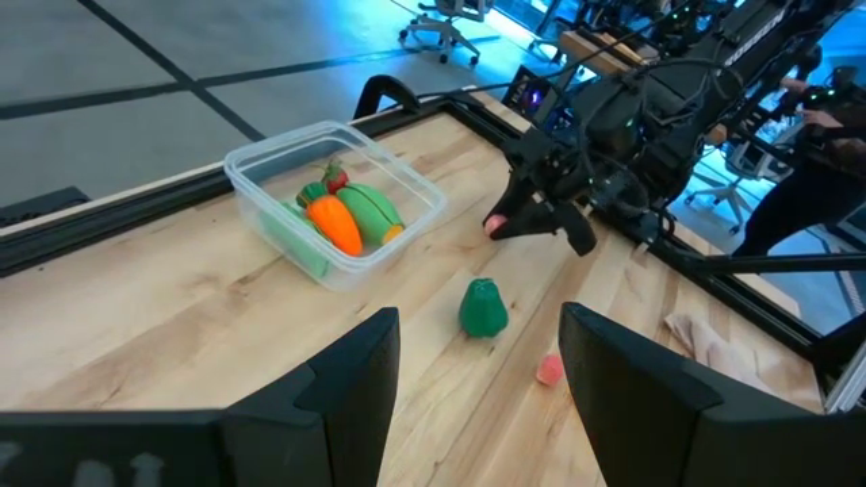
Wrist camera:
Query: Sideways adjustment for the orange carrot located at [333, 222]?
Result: 11.3 centimeters left
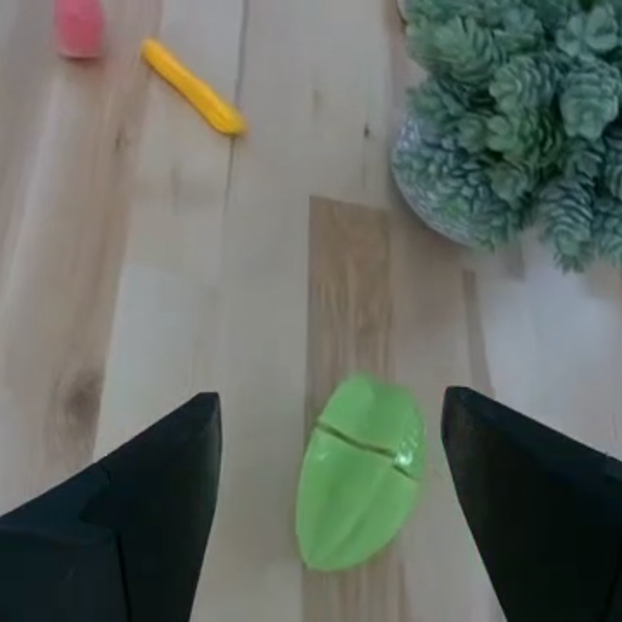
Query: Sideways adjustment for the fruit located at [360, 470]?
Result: 2.1 centimeters right
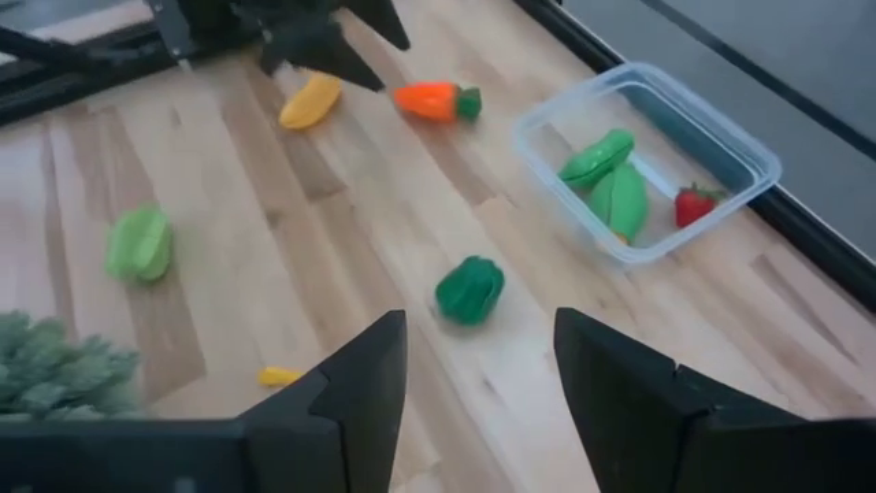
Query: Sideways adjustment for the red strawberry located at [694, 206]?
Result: 20.9 centimeters right
